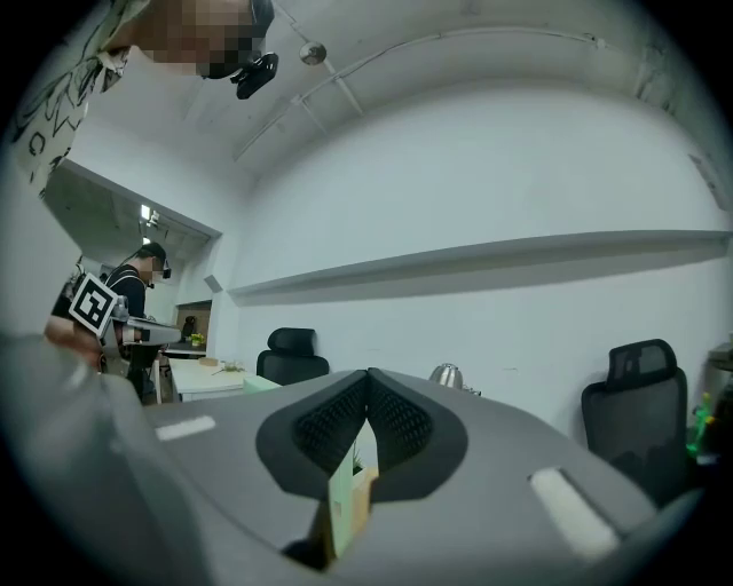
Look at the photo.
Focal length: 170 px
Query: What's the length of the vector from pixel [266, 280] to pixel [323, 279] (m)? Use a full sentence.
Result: Between pixel [266, 280] and pixel [323, 279], the distance is 0.473 metres.
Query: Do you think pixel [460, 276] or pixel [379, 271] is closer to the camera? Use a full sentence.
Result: Comparing how far pixel [460, 276] and pixel [379, 271] are from the camera, the nearer is pixel [460, 276].
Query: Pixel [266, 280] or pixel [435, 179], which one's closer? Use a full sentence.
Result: Of the two, pixel [435, 179] and pixel [266, 280], the one nearest the camera is pixel [435, 179].
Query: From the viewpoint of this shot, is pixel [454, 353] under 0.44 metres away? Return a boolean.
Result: false
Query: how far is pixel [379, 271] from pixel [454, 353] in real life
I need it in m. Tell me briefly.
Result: Straight-line distance, pixel [454, 353] to pixel [379, 271]: 0.538 metres.
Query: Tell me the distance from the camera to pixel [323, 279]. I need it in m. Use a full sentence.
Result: Pixel [323, 279] is at a depth of 1.096 metres.
